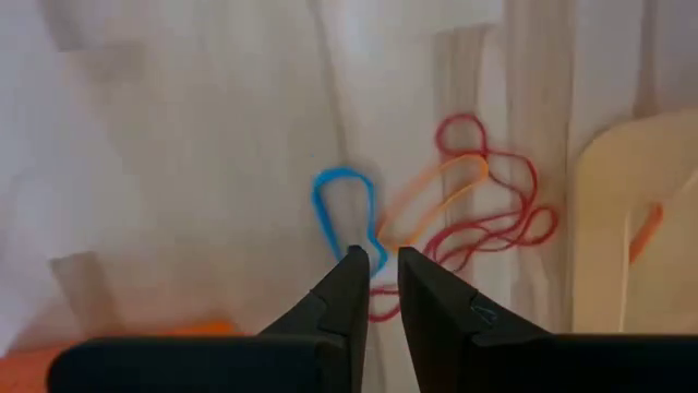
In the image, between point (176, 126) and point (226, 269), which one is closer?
point (176, 126)

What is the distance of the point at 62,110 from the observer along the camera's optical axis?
0.165m

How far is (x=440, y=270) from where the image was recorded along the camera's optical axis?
0.292ft

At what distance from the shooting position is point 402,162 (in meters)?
0.202

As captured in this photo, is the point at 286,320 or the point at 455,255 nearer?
the point at 286,320

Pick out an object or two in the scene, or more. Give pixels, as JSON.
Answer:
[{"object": "blue band", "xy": [344, 207]}, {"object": "yellow basket", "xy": [626, 236]}]

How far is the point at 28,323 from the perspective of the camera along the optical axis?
0.625 feet

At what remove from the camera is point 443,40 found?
187mm

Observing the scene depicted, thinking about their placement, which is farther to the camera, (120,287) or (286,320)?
(120,287)

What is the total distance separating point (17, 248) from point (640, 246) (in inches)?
14.98

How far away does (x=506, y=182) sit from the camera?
0.713ft

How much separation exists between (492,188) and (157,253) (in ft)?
0.648

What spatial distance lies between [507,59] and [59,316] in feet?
0.936

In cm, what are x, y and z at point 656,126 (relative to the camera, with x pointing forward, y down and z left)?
(22.2, -4.7, -19.3)

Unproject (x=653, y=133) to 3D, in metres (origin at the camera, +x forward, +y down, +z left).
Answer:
(0.222, -0.042, -0.192)

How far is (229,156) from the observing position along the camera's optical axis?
18.4 cm

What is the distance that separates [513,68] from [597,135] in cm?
7.3

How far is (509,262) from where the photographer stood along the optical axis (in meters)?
0.235
